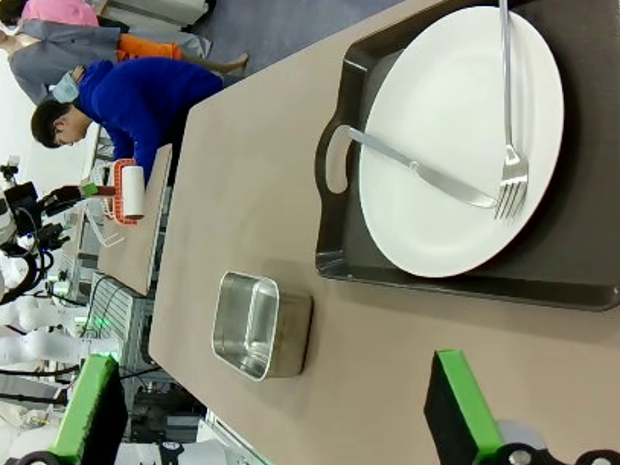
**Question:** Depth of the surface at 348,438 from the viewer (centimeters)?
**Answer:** 57.6 cm

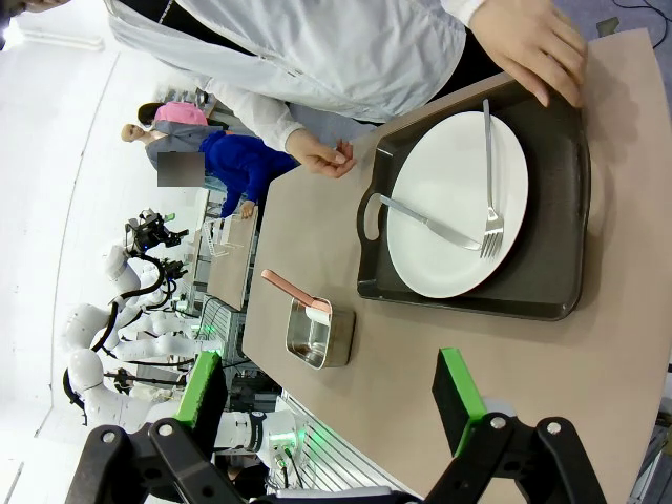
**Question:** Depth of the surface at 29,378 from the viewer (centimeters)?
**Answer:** 341.6 cm

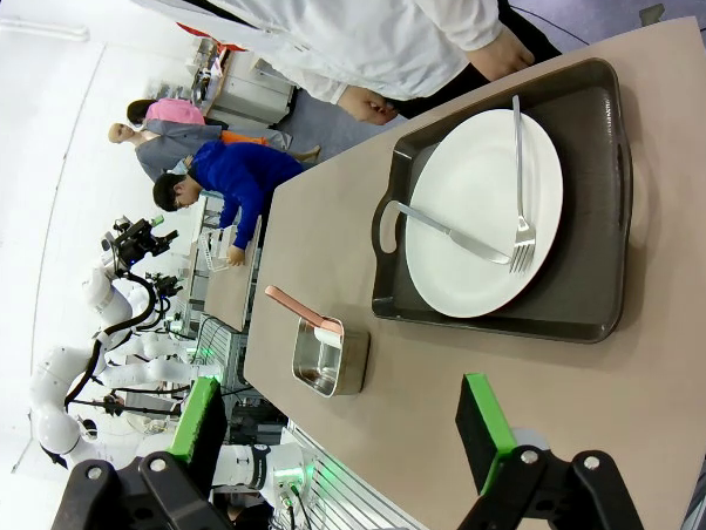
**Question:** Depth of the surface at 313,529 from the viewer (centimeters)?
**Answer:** 98.8 cm

